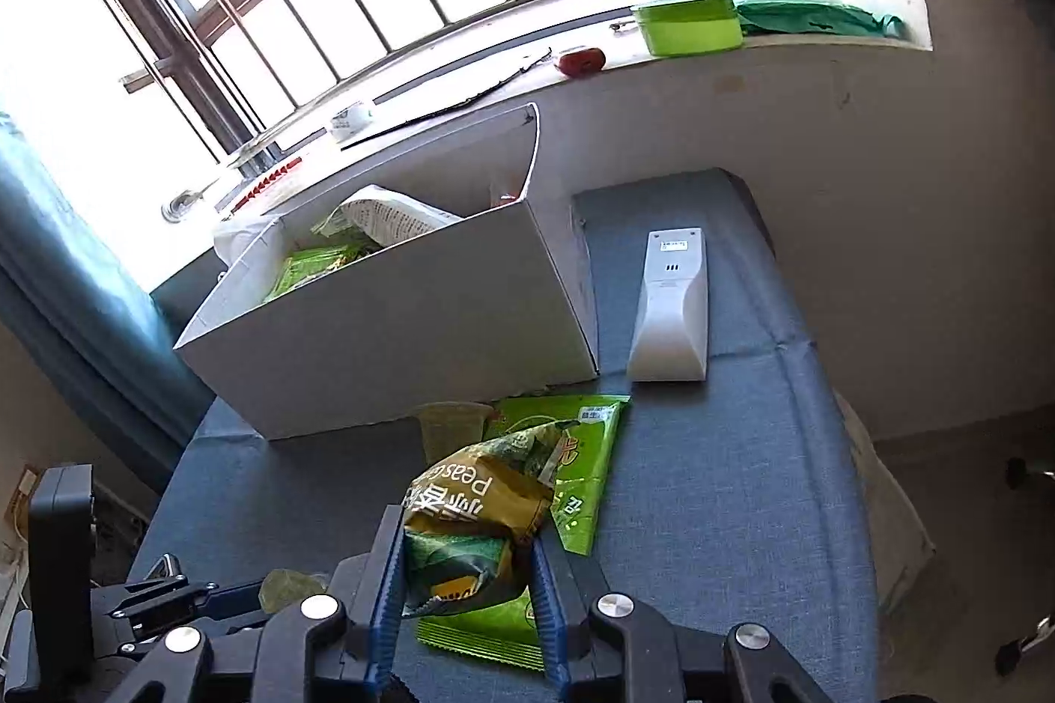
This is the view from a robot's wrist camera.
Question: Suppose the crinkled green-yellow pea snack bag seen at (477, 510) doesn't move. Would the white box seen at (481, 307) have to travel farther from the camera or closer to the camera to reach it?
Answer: closer

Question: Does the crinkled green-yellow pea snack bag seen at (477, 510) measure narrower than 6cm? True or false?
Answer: True.

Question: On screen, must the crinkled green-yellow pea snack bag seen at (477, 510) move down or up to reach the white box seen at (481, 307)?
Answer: up

